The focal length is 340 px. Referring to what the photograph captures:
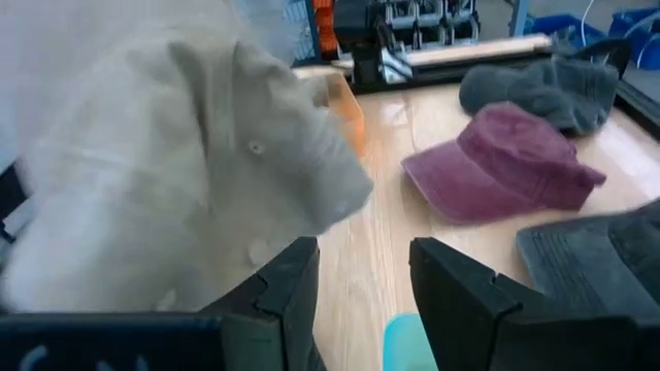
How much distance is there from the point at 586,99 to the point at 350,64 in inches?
15.39

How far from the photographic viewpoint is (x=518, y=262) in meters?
0.327

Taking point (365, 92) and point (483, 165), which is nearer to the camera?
point (483, 165)

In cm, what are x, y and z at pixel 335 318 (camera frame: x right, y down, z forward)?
(0.4, 12.5, 31.6)

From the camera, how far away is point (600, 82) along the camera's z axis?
0.474m

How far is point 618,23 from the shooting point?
7.328 feet

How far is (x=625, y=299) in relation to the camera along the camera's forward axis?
0.825 feet

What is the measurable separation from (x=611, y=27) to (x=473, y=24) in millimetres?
1074

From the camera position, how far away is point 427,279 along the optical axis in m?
0.090

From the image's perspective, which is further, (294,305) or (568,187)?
(568,187)

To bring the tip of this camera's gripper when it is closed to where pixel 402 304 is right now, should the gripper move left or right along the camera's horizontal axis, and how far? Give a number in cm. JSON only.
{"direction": "right", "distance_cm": 5.7}

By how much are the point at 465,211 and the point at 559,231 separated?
0.287ft

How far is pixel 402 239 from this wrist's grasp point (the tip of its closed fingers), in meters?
0.275

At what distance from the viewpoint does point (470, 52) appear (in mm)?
678

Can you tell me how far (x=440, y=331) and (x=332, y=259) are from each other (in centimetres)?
29.0

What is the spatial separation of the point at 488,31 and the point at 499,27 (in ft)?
0.423

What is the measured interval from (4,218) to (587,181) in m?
2.564

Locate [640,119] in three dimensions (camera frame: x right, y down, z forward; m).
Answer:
(0.415, -0.092, 0.444)

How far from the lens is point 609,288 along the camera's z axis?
10.18 inches

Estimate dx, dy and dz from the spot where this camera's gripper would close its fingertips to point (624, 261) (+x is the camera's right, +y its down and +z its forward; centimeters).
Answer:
(22.9, 4.2, 16.1)

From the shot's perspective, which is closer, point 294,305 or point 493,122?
point 294,305

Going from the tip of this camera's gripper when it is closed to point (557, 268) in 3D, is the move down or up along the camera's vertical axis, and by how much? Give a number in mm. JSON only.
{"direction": "down", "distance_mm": 50}

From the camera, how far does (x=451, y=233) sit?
367 millimetres

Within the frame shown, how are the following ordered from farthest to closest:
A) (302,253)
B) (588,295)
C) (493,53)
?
(493,53)
(588,295)
(302,253)

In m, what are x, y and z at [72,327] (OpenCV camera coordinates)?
(-0.027, 0.015, 0.035)

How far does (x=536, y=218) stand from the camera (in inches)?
14.22

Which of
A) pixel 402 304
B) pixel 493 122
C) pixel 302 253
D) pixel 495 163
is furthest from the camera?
pixel 493 122
